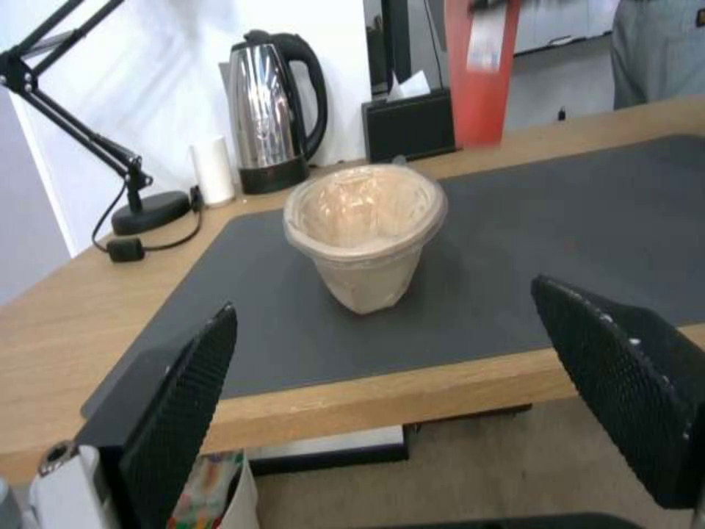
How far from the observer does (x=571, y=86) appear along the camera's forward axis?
2.53 meters

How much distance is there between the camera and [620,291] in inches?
11.04

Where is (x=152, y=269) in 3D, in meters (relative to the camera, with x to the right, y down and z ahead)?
(-0.279, -0.003, 0.496)

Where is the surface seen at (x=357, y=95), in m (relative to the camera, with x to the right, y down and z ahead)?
(0.014, -0.302, 0.811)

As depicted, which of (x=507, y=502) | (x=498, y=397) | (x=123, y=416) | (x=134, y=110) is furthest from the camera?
(x=507, y=502)

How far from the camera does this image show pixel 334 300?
1.105ft

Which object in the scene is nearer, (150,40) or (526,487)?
(150,40)

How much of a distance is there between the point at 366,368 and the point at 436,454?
3.517 ft

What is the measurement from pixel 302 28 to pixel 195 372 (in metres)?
0.80

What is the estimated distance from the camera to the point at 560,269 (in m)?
0.32

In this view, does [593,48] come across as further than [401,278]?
Yes

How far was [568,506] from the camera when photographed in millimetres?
1005

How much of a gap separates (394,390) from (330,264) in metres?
0.08

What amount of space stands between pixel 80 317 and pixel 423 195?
402 mm

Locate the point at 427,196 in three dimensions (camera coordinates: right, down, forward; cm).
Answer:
(7.3, -5.4, 34.2)

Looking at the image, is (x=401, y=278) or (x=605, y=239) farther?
(x=605, y=239)

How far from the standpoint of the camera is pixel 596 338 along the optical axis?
91mm

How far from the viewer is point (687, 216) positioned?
362mm

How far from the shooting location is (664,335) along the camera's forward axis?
0.265ft

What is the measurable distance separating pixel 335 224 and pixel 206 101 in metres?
0.59

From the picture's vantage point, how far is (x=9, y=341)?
389 mm

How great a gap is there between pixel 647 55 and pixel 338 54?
868mm

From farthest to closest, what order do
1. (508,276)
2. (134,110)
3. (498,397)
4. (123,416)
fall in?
1. (134,110)
2. (508,276)
3. (498,397)
4. (123,416)
